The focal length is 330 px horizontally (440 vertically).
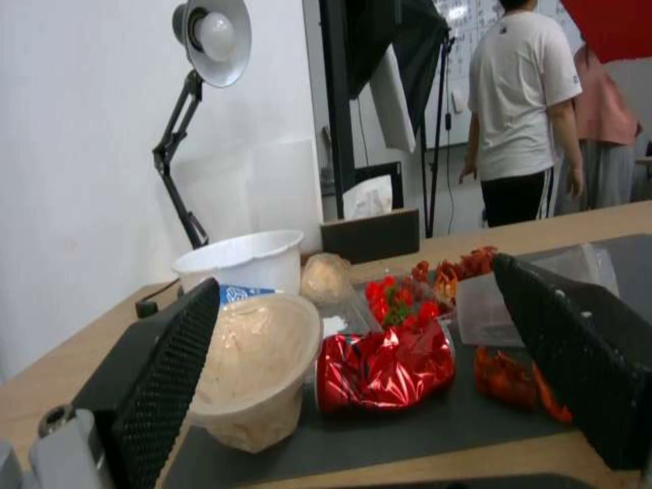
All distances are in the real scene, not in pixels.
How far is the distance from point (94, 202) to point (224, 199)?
34.0 centimetres

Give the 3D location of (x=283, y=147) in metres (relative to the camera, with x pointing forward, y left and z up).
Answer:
(0.792, 0.106, 0.183)

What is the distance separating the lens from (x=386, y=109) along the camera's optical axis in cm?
141.7

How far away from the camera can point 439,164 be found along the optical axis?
2.90 meters

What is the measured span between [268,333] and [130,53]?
72.9cm

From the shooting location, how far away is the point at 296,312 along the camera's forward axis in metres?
0.38

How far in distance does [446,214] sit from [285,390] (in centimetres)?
295.8

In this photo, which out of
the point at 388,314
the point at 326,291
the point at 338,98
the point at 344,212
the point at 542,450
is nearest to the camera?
the point at 542,450

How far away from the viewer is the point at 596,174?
190.6 centimetres

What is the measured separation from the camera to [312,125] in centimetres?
83.3

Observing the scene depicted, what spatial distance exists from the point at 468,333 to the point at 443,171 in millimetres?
2742

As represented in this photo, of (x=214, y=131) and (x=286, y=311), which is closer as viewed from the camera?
(x=286, y=311)

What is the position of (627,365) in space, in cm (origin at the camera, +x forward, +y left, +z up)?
(6.9, -6.2, -1.8)

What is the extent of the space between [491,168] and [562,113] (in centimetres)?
35.7

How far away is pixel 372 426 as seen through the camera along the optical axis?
0.30m

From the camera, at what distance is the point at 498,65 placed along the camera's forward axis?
1667 mm

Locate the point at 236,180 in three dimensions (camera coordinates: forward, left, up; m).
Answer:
(0.851, 0.234, 0.133)

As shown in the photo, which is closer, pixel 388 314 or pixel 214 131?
pixel 388 314

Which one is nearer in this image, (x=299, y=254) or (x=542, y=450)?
(x=542, y=450)

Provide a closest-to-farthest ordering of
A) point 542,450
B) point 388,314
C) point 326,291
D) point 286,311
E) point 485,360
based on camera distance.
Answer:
point 542,450 < point 485,360 < point 286,311 < point 388,314 < point 326,291

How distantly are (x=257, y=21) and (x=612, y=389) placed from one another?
880 mm

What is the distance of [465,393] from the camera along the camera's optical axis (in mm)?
323

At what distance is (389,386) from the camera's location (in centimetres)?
30.5
